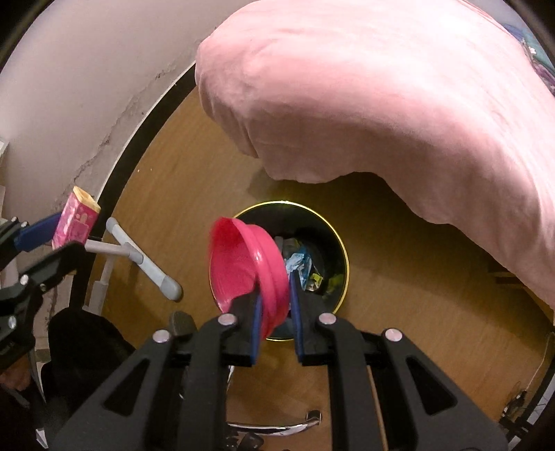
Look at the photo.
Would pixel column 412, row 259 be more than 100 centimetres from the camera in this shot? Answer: Nope.
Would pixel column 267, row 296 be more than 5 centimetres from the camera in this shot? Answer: Yep.
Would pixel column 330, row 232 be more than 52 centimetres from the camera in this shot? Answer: Nope.
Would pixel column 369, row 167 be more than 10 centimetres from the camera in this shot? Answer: Yep.
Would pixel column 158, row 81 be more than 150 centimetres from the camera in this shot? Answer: Nope.
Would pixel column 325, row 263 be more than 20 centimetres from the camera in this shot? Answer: Yep.
